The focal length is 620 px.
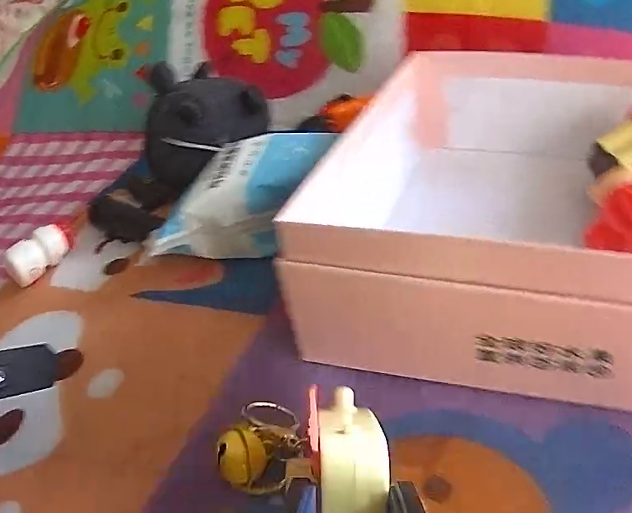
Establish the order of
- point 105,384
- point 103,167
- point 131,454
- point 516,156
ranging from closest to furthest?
point 131,454 → point 105,384 → point 516,156 → point 103,167

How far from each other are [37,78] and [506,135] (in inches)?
18.14

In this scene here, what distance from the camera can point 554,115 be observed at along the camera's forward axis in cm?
34.3

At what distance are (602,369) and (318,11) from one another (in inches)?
13.53

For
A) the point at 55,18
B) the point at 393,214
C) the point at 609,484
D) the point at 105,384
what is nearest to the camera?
the point at 609,484

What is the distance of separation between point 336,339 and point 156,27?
376 millimetres

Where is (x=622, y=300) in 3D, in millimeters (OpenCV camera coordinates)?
(96, 11, 179)

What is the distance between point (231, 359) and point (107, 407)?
6.1 cm

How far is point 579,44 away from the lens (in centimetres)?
37.1

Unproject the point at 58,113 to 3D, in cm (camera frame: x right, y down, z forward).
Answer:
(-24.8, -14.4, 55.8)

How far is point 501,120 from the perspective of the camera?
1.186ft

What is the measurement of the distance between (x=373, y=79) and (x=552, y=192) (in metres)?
0.170

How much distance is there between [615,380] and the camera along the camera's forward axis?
195mm

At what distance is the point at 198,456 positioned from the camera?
230 millimetres

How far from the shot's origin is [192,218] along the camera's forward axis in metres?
0.314

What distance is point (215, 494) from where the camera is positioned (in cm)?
21.4

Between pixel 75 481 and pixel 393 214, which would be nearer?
pixel 75 481

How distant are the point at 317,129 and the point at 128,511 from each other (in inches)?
10.37

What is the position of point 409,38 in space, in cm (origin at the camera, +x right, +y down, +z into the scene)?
(6.4, -15.6, 42.0)

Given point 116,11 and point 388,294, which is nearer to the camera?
point 388,294

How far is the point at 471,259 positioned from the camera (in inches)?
7.80

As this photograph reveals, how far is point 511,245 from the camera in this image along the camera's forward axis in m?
0.189
